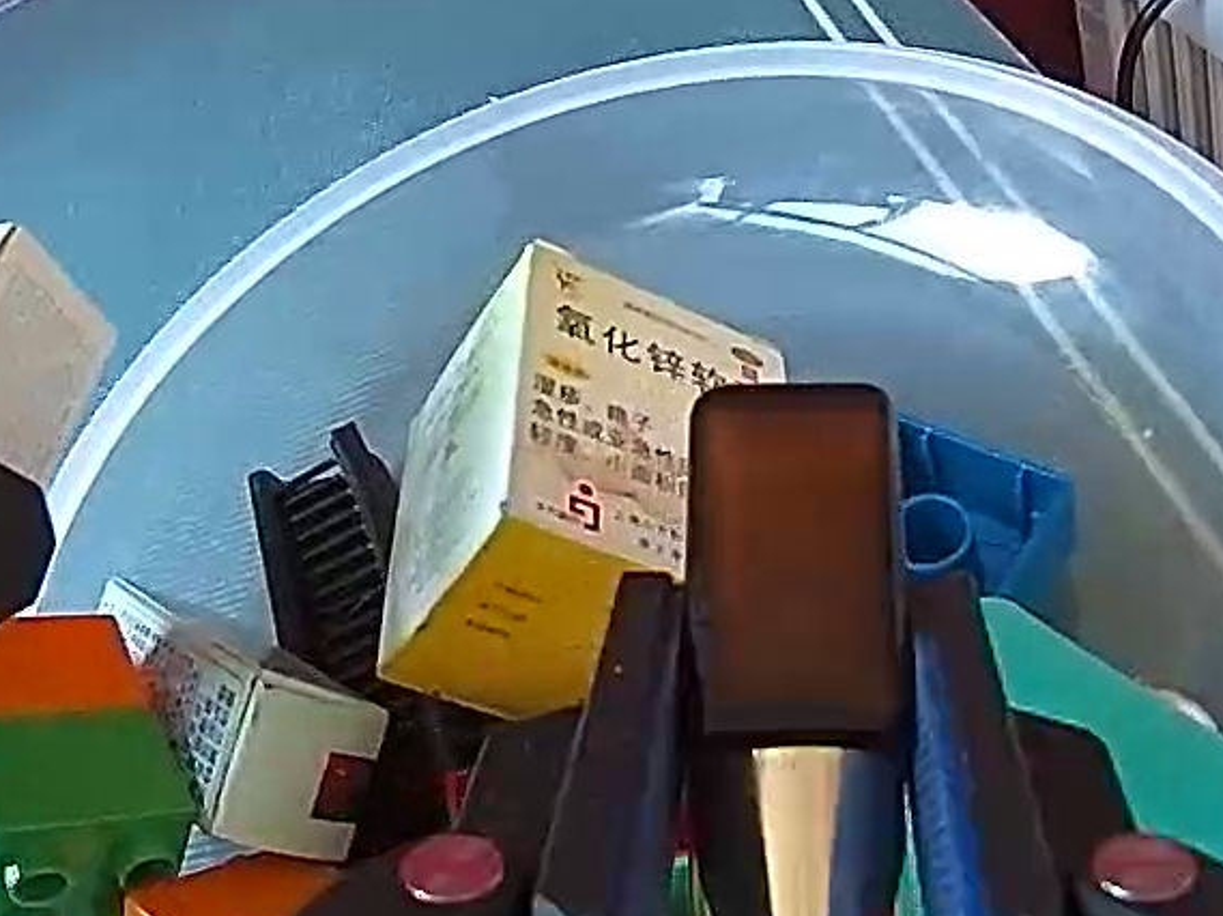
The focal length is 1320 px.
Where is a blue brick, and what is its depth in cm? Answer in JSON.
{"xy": [998, 510], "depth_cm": 18.5}
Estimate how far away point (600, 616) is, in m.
0.159
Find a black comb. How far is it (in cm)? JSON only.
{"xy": [321, 553], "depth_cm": 21.4}
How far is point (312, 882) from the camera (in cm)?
15.4
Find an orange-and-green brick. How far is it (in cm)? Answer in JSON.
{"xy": [52, 779], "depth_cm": 14.3}
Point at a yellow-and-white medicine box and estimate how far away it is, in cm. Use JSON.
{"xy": [557, 478], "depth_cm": 15.6}
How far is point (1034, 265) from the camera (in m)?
0.233
